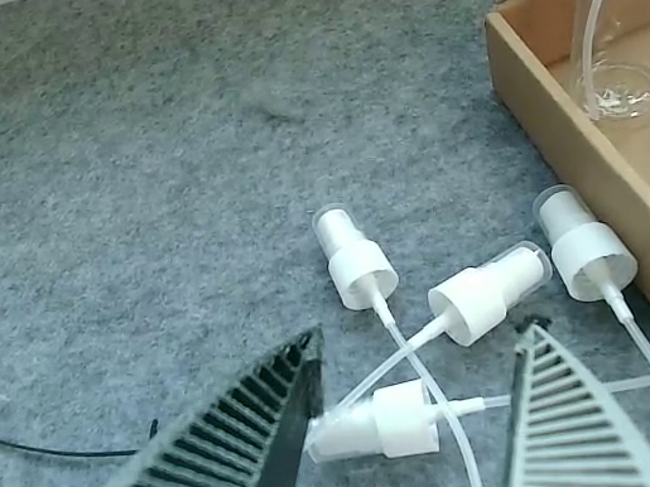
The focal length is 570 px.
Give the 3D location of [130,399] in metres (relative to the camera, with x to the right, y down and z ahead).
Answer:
(-0.077, 0.062, 0.227)

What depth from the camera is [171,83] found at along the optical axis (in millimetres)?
334

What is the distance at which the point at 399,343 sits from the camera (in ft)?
0.671

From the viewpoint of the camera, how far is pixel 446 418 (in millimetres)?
178

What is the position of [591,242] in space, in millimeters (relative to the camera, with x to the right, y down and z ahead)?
(87, 0, 185)

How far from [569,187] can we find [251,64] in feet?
0.624

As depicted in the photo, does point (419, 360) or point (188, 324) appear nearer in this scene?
point (419, 360)

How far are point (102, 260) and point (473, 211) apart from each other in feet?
0.564

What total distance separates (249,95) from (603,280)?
20.5cm

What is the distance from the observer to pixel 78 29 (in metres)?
0.395

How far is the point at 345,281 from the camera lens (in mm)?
209

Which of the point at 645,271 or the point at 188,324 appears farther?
the point at 188,324

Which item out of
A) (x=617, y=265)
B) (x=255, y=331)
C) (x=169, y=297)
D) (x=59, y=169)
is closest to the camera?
(x=617, y=265)

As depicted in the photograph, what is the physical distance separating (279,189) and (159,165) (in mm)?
73

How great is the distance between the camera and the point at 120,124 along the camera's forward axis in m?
0.326

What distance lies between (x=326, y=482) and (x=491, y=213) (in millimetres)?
121

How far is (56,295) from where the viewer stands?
0.268 metres

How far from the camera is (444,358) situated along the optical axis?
202 mm

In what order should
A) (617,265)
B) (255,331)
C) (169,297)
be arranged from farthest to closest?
(169,297)
(255,331)
(617,265)

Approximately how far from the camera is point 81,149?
323mm

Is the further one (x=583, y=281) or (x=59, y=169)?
(x=59, y=169)

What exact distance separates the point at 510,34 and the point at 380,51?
0.092 m

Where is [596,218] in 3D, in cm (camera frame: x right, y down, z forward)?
(9.6, -0.9, 20.1)
